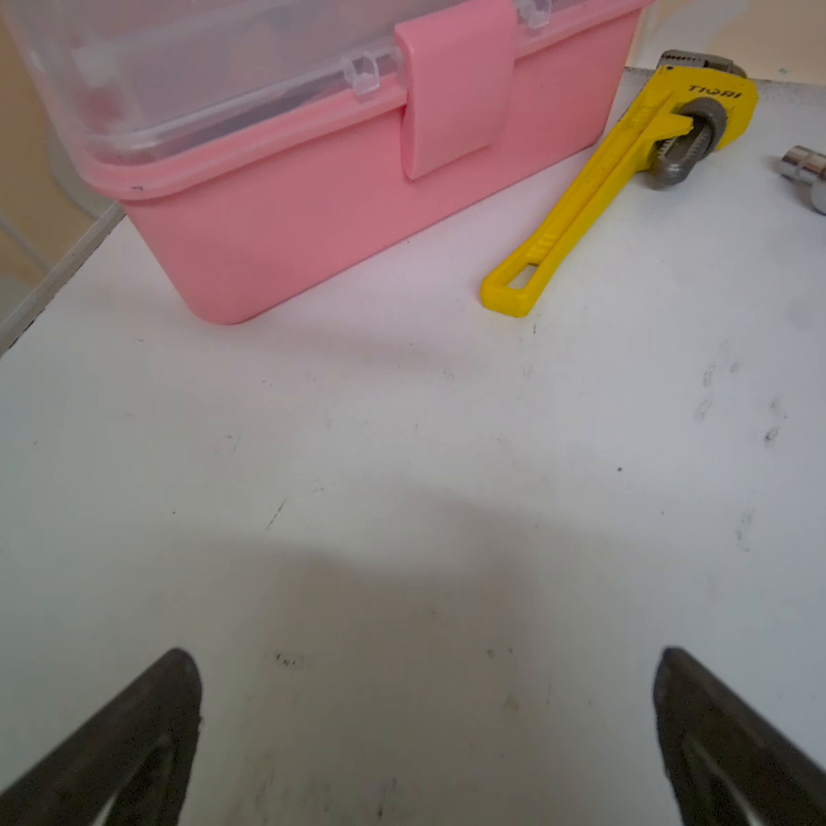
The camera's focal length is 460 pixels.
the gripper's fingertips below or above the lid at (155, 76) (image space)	below
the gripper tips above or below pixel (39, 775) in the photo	above
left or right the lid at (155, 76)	left
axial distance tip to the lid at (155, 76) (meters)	0.106
